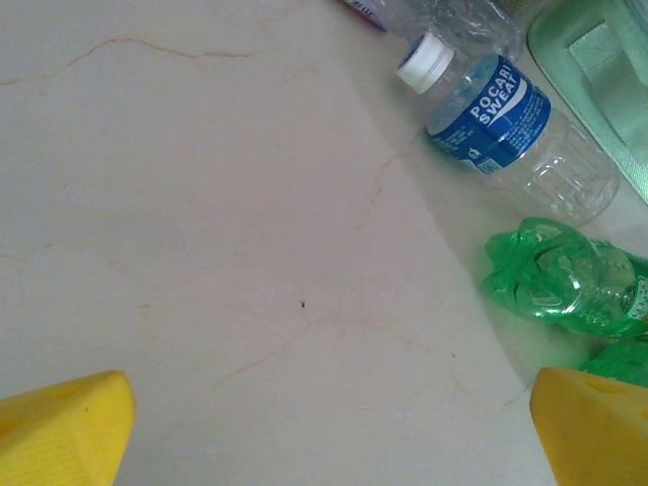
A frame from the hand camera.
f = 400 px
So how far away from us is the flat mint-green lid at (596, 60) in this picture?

348 mm from the camera.

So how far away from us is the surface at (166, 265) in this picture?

170 mm from the camera.

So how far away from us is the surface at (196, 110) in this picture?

198 mm from the camera.

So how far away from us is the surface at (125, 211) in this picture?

169 mm from the camera.

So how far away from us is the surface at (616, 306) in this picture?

228 mm from the camera.

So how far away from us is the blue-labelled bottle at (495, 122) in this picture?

231 mm from the camera.

